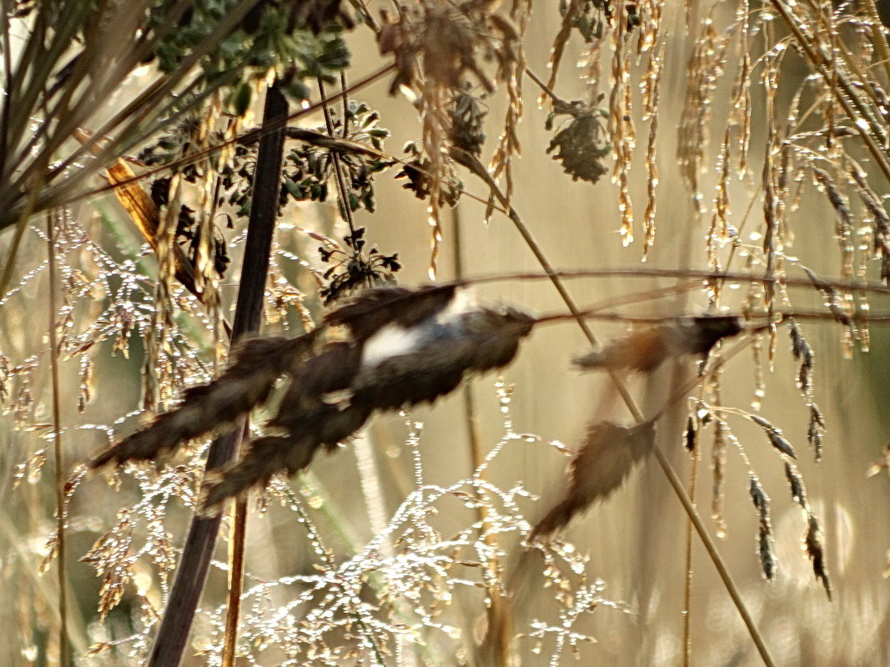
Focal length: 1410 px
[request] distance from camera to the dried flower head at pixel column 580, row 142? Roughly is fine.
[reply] 22 centimetres
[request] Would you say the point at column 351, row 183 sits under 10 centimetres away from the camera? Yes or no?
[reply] no
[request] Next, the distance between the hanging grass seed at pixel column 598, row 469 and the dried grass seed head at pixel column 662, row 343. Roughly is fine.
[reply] 2 centimetres
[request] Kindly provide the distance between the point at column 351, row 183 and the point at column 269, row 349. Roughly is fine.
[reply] 7 centimetres
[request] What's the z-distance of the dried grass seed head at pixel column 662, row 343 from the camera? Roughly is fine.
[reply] 16 centimetres
